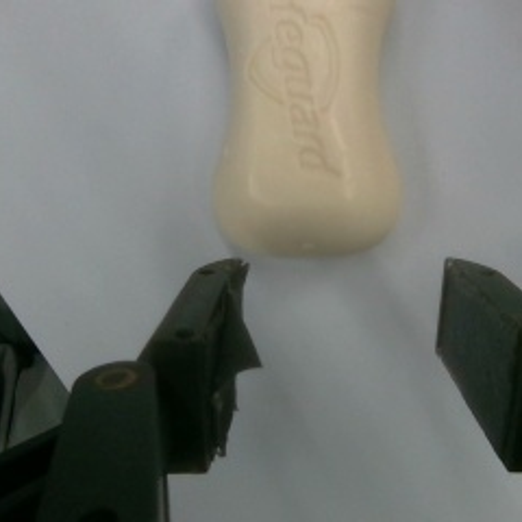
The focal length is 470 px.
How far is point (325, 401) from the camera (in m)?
0.15
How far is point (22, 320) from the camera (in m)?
0.16
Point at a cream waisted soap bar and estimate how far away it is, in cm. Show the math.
Location: (307, 131)
Edge pixels: (229, 128), (383, 128)
Apparent size = 383 − 229 = 154 px
Real size ≈ 4.1 cm
Distance = focal length × real size ÷ apparent size = 470 × 4.1 ÷ 154 = 12.5 cm
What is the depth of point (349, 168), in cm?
12.1
